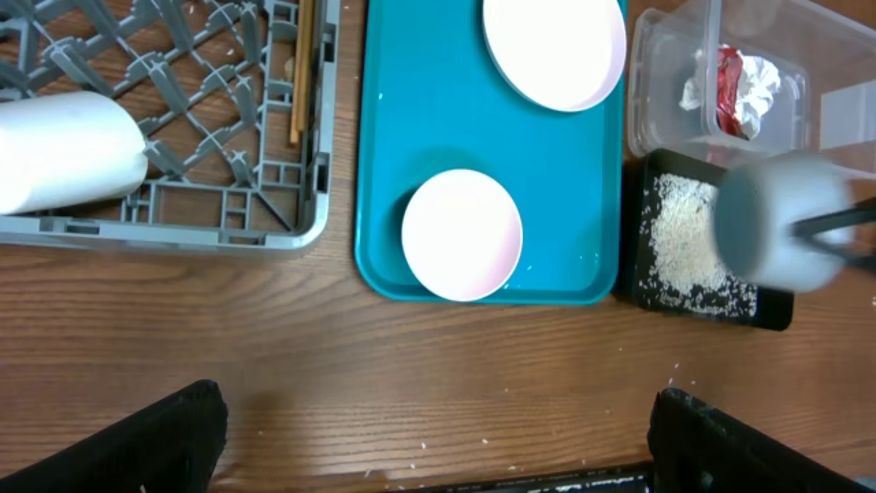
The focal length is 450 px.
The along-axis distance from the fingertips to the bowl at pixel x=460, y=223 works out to 32.9 cm.
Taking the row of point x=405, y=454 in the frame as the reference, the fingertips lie above it.
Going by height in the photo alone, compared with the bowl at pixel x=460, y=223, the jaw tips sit lower.
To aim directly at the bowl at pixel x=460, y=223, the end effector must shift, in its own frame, down.
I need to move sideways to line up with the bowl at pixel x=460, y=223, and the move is 2.0 cm right.
